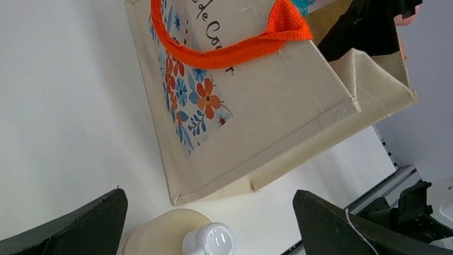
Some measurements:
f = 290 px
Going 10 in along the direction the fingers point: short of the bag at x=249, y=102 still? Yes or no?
no
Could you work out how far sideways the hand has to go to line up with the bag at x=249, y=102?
1.2 in to the right
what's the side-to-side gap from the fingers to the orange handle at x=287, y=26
2.0 in to the right
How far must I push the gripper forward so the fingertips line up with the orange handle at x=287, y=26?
approximately 4.6 in
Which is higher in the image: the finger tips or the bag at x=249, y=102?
the bag at x=249, y=102
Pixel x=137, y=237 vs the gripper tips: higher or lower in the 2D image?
lower
